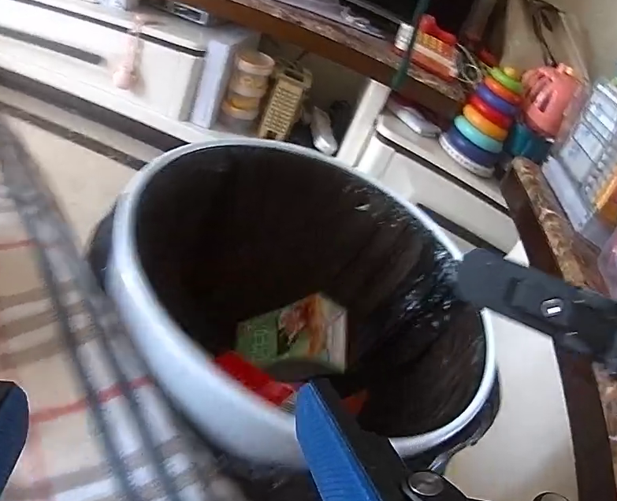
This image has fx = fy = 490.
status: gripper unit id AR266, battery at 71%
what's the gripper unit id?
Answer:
it's AR266
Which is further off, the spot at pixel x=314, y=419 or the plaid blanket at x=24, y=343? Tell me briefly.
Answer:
The plaid blanket at x=24, y=343, by depth.
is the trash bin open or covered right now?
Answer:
the bin is open at the top.
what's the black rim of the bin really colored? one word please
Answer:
white
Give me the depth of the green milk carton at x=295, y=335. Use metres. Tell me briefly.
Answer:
Approximately 0.339 metres.
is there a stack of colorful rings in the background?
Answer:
yes, there is one.
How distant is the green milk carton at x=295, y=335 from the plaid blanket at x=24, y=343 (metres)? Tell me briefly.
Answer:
Around 0.207 metres, point to point.
